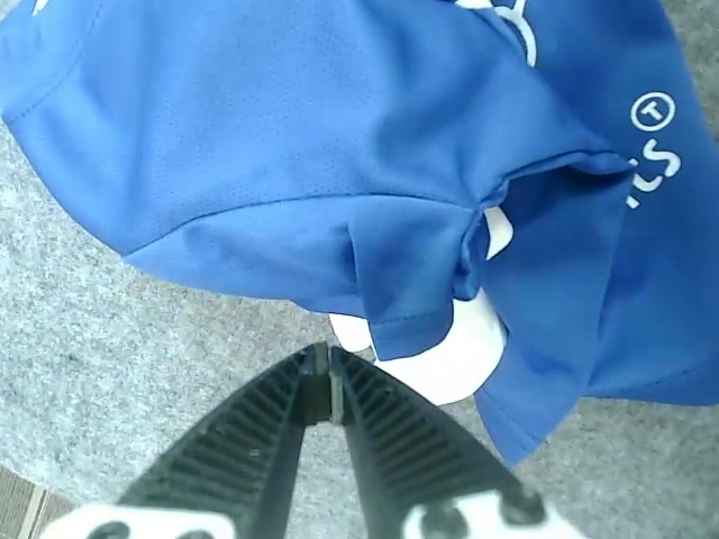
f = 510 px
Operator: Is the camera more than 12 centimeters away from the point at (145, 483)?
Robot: no
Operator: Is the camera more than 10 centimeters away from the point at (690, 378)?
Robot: yes
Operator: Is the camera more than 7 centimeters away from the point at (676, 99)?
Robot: yes
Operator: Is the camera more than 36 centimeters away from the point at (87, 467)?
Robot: no
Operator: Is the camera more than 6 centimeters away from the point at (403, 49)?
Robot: yes
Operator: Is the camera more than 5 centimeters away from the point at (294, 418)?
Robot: yes
